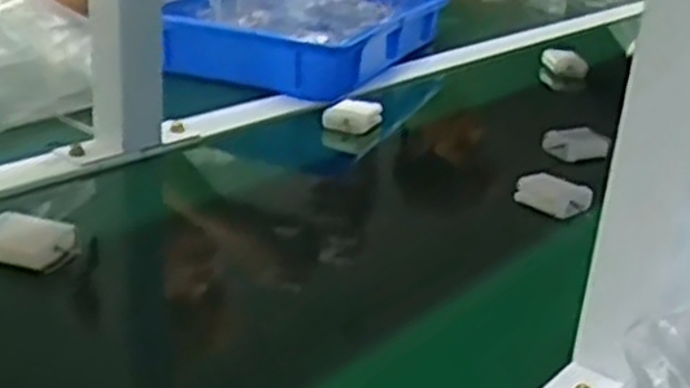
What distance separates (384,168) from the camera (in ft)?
6.169

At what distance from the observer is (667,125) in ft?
1.439

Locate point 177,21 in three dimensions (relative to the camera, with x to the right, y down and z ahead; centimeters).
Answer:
(-16.7, -17.2, 93.0)

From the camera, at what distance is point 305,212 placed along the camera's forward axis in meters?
1.188

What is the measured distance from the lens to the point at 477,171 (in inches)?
79.72

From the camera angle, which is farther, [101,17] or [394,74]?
[394,74]

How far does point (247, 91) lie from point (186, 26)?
0.087 metres

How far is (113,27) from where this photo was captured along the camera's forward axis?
0.708 meters

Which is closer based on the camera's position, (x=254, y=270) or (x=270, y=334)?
(x=254, y=270)

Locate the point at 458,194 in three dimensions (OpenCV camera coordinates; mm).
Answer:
(235, 0, 1889)

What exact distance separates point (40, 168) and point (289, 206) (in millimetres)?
510

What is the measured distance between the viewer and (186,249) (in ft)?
4.397

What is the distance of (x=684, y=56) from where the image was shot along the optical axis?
0.424 meters

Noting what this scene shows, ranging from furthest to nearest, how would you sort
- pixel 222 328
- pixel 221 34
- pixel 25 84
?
pixel 222 328, pixel 221 34, pixel 25 84

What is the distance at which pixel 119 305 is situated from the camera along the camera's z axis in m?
0.806

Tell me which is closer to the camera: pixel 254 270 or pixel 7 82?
pixel 7 82

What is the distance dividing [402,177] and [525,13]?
51.5cm

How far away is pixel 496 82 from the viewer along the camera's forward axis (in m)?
1.909

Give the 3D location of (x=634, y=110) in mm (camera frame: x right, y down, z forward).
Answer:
(144, -41, 447)

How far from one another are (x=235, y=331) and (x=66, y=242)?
3.040 feet

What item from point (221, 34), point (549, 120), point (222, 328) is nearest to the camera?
point (221, 34)

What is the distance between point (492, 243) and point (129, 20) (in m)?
1.276

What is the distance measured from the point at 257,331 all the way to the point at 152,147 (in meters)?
0.817
